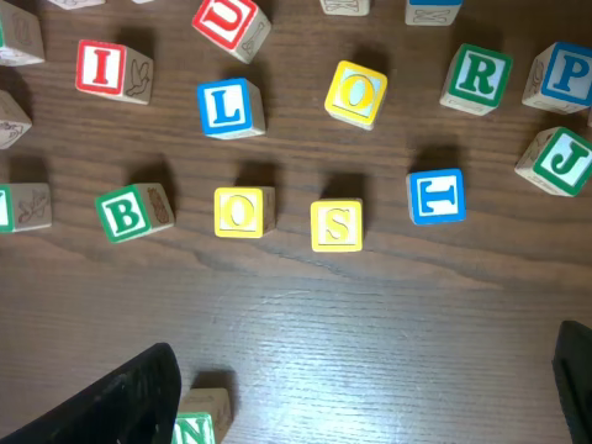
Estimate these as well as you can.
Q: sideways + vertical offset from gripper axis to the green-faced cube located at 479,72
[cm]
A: 6.9 centimeters right, 5.4 centimeters up
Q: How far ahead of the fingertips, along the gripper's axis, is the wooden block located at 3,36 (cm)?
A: 19.0 centimeters
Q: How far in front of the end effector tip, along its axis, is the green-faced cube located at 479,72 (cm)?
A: 16.7 centimeters
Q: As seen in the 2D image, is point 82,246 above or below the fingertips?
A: above
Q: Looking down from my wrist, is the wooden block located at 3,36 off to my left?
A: yes
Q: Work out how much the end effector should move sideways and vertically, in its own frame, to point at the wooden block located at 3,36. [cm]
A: 21.2 centimeters left, 7.3 centimeters up
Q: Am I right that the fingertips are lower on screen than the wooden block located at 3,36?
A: yes
